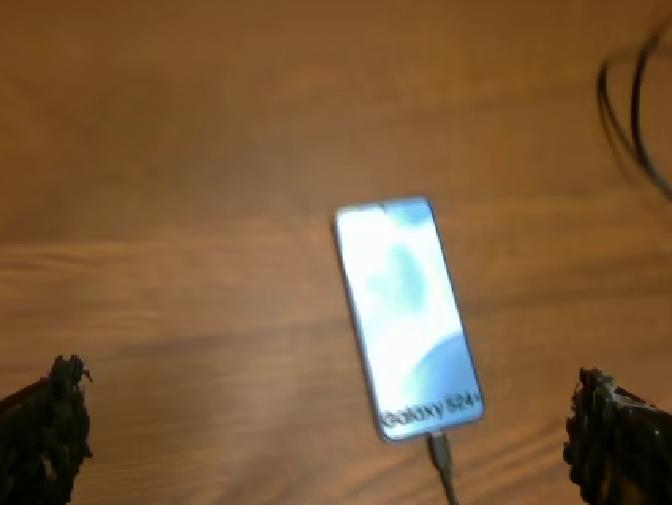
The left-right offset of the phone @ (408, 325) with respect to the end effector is 5.1 cm to the right.
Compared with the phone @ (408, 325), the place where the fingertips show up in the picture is lower.
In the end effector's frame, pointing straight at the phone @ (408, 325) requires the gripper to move down.
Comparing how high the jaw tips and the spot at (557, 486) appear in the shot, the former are higher.
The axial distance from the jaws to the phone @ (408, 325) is 21.4 cm.
